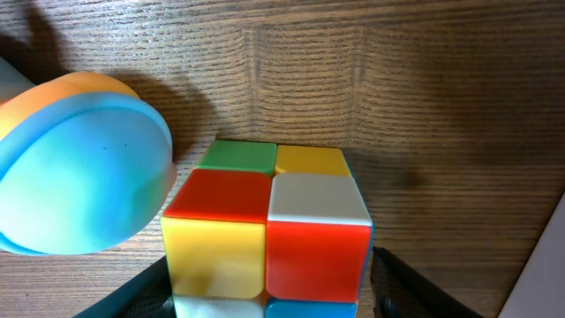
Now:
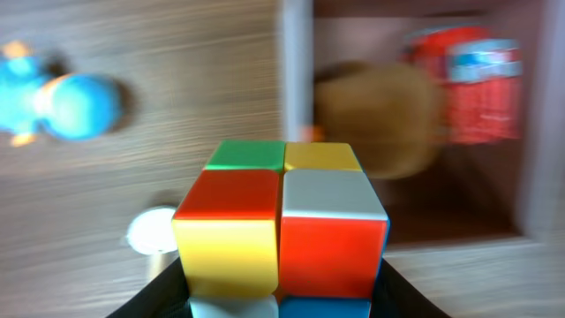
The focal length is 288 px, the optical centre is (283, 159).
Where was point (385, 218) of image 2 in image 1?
on the gripper
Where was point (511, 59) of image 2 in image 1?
out of view
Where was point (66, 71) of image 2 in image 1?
[60, 60]
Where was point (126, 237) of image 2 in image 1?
out of view
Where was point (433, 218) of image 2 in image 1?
out of view
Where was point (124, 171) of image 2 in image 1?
hidden
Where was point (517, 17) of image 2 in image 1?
out of view
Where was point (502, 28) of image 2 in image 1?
out of view
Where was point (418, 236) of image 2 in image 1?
out of view
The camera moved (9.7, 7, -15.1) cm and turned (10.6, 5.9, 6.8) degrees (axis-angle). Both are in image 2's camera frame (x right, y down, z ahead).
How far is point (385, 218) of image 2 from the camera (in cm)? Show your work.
Same point in image 1: it moves with the camera, so can't triangulate
Depth ≈ 6.6 cm
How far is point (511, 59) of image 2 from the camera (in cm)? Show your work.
Same point in image 1: out of view, so can't triangulate
Depth ≈ 21.5 cm
